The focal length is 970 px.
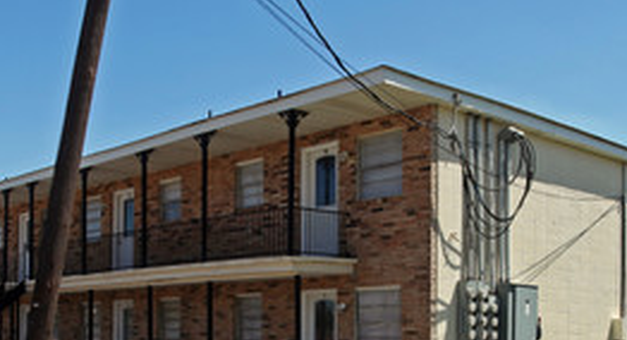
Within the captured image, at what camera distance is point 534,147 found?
18808mm

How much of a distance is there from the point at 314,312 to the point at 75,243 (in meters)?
8.31

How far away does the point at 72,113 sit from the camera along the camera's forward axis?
9.29 metres

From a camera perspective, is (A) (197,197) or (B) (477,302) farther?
(A) (197,197)

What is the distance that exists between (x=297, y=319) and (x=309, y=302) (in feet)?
3.73

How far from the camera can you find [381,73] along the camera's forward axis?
51.3 ft

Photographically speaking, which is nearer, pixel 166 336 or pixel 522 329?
pixel 522 329

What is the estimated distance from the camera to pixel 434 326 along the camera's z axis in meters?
15.9

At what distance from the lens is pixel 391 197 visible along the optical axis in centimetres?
1696

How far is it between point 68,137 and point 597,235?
13.6m

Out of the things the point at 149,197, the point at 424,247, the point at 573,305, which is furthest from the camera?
the point at 149,197

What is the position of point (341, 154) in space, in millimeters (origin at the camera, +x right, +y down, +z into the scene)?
(495, -273, 18008)

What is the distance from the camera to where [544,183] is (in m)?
18.8

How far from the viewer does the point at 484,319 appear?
16555 mm

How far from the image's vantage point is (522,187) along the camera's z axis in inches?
719

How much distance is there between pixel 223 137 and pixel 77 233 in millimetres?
8163

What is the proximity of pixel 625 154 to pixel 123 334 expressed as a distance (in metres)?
12.2

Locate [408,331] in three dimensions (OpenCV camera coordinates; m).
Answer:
(1.58, 2.72, 16.23)

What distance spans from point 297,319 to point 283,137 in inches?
151

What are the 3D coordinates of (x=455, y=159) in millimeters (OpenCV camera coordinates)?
(2442, -169, 16932)

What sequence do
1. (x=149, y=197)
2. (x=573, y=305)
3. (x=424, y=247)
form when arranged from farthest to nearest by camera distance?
(x=149, y=197) > (x=573, y=305) > (x=424, y=247)

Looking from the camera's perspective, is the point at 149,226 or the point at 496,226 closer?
the point at 496,226

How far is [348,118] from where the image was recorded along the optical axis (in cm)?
1755
